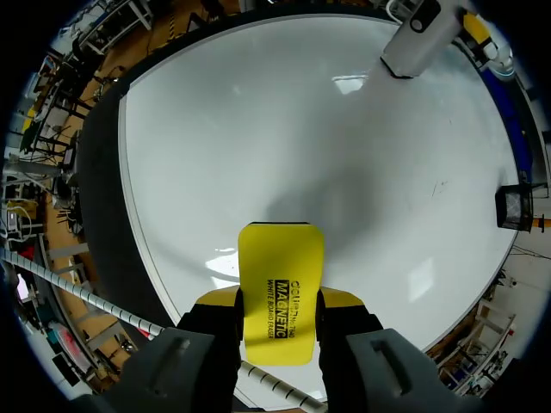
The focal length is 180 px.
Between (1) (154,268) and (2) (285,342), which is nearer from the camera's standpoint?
(2) (285,342)

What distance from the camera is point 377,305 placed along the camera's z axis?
157mm

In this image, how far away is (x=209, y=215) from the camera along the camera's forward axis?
15.9 centimetres

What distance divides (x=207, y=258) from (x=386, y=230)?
176 millimetres

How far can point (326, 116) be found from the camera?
0.512ft

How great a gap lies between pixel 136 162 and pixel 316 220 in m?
0.21

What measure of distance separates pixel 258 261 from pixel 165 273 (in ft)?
0.45

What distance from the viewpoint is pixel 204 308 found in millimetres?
73

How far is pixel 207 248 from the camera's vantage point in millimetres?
160

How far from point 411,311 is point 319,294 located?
6.95 inches

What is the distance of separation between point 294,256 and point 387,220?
118 millimetres

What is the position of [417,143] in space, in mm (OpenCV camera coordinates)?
(160, -78, 154)

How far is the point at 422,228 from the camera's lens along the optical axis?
0.510 ft

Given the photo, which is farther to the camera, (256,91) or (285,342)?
(256,91)

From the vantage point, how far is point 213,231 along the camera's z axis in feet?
0.52

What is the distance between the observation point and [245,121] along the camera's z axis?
0.517 ft

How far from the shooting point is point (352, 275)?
15.8 cm

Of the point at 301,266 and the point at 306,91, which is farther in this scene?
the point at 306,91

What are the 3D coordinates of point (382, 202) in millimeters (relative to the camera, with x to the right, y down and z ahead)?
(100, -8, 156)

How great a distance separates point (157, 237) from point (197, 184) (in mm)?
76

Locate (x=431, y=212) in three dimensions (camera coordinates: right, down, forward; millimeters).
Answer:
(175, 3, 155)
